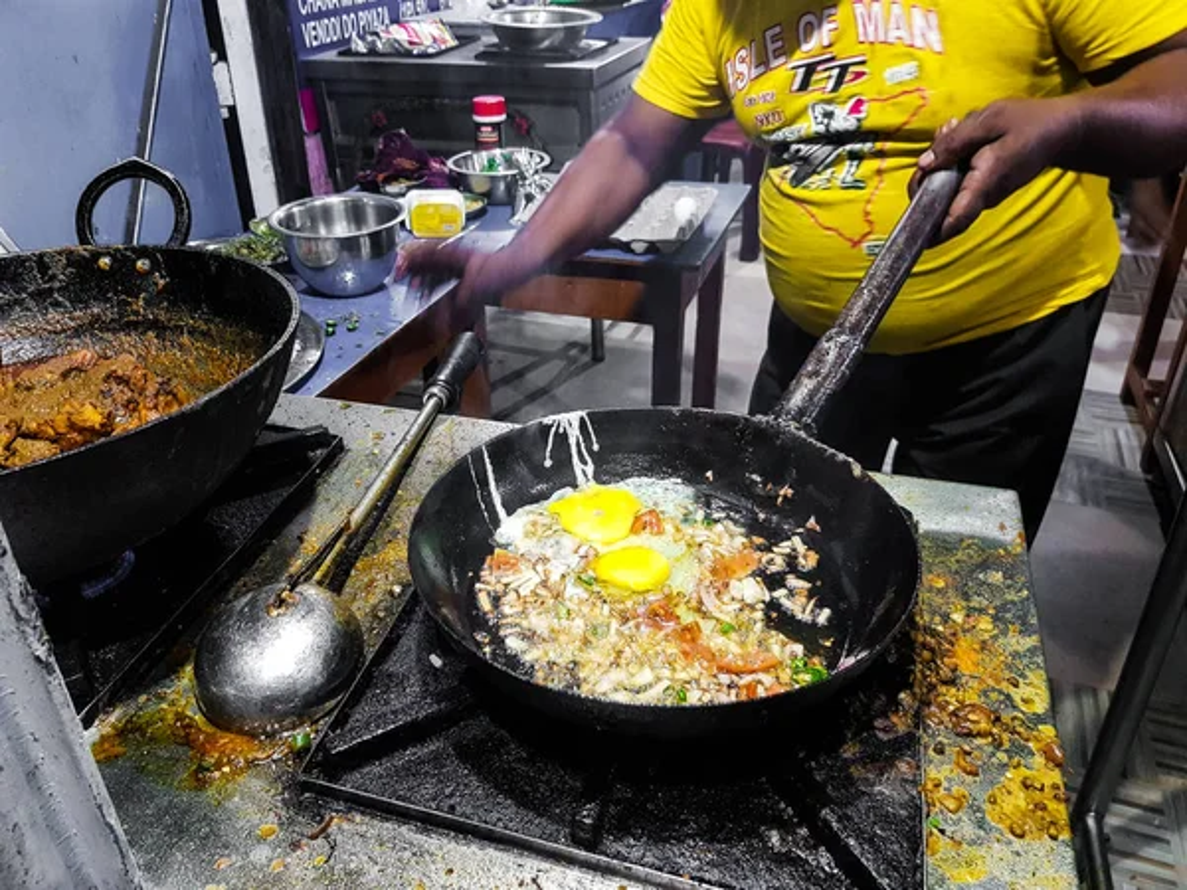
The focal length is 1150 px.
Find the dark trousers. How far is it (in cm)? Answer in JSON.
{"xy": [956, 404], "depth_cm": 120.9}
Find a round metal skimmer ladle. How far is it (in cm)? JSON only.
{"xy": [301, 610], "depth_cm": 77.1}
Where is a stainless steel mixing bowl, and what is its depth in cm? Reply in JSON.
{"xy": [341, 240], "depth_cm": 148.6}
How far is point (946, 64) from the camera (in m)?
1.03
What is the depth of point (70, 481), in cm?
69.3
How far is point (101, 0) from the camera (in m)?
1.67
